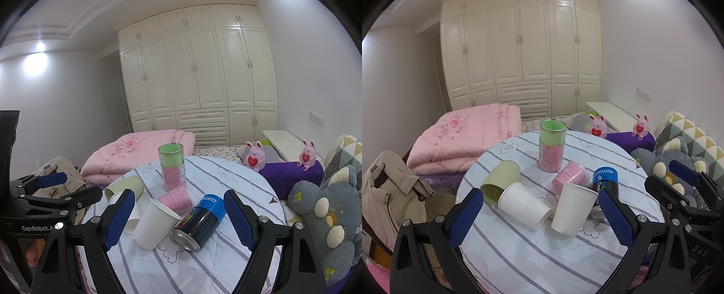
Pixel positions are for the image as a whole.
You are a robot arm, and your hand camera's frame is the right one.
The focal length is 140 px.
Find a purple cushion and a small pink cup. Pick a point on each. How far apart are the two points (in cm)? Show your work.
Purple cushion: at (631, 139), depth: about 75.2 cm
Small pink cup: at (570, 176), depth: about 29.9 cm
Offset in the image plane: about 53.1 cm
Depth offset = 75.2 - 29.9 = 45.3 cm
Total distance = sqrt(offset in the image plane^2 + depth offset^2) = sqrt(53.1^2 + 45.3^2) = 69.8 cm
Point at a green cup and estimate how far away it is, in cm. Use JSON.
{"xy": [501, 182], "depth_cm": 27.2}
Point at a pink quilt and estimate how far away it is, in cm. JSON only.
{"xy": [464, 138], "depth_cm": 89.1}
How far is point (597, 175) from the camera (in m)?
0.294
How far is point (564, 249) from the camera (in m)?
0.209
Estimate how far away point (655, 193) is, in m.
0.091
